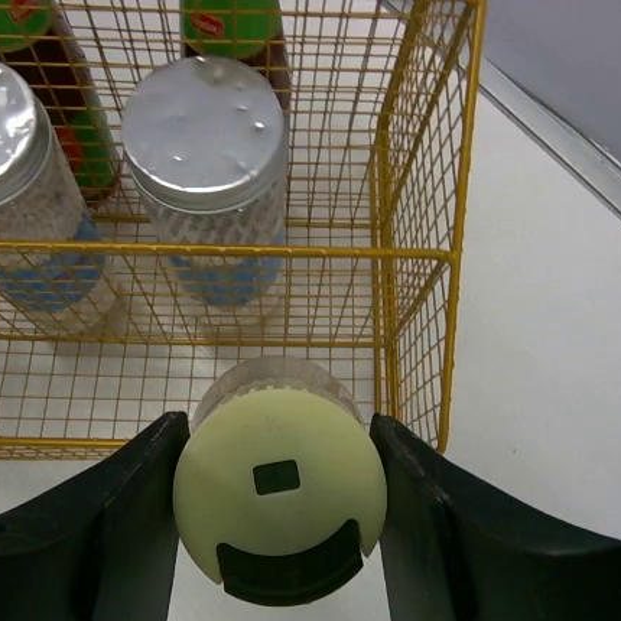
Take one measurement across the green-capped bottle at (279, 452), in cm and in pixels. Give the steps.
True size ≈ 5.5 cm
Opposite edges: (279, 357), (279, 605)
Apparent size = 605 - 357 = 248 px
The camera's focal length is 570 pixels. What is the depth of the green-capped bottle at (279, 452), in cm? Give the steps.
Depth = focal length × true size / apparent size = 570 × 5.5 / 248 = 12.6 cm
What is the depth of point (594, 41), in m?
0.38
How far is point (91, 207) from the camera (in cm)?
35.6
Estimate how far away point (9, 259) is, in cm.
22.6
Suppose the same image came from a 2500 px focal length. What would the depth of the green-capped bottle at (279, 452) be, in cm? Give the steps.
Depth = focal length × true size / apparent size = 2500 × 5.5 / 248 = 55.4 cm
